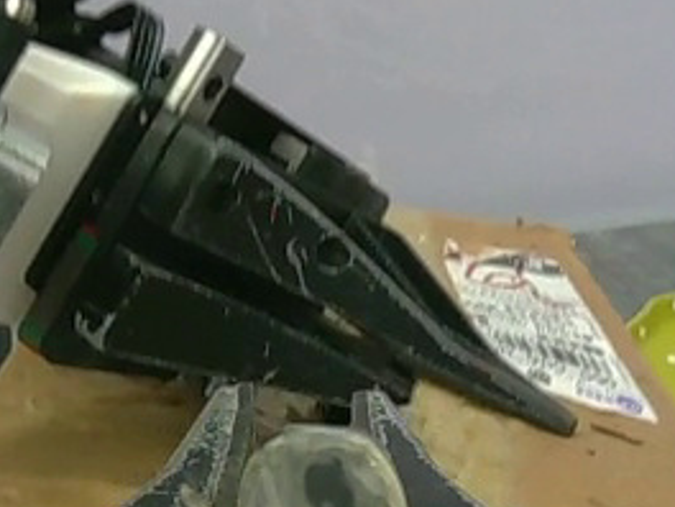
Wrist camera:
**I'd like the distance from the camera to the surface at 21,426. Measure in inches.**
About 9.0 in from the camera.

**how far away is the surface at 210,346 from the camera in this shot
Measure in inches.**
Around 8.8 in.

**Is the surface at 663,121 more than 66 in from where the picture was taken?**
No

